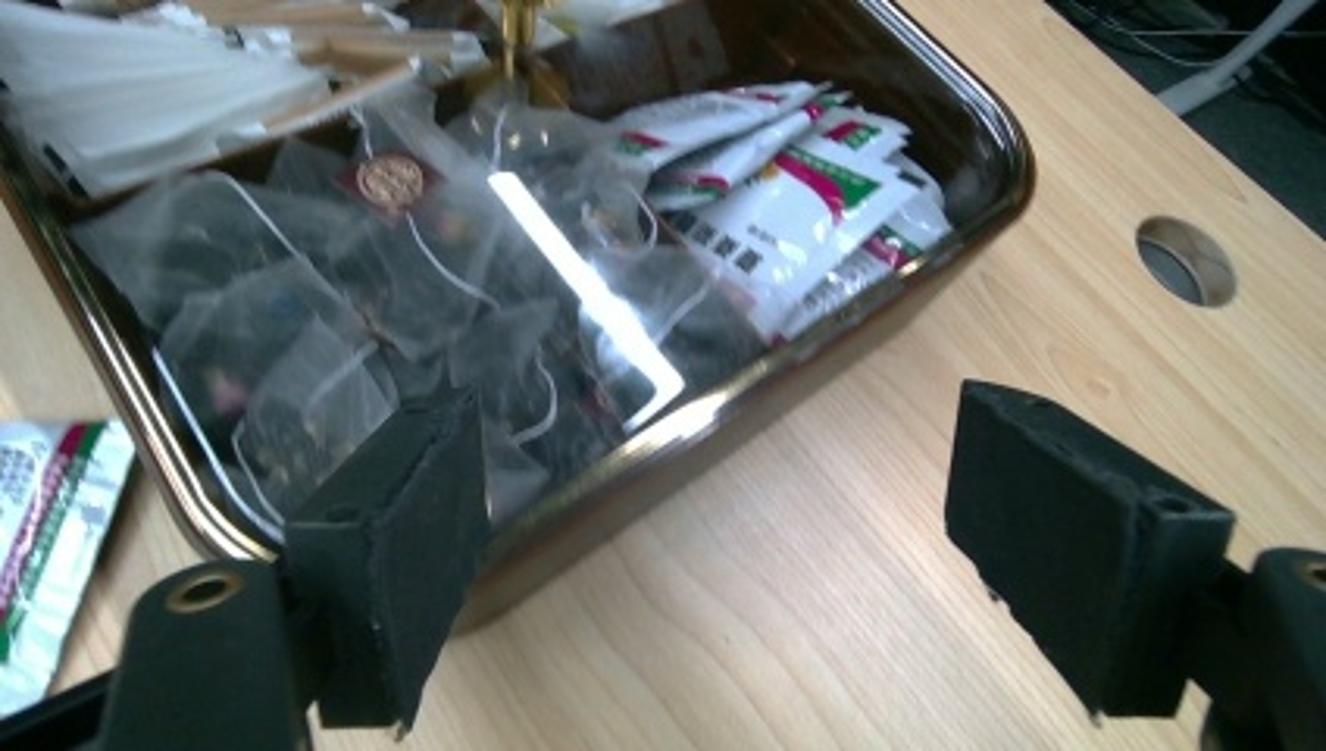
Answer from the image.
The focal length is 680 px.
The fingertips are 3.9 inches off the table.
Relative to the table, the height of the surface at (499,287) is 2.2 inches.
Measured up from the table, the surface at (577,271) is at 2.2 inches.
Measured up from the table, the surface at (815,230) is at 1.9 inches.
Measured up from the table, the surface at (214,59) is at 2.1 inches.
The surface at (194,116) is 2.1 inches above the table.
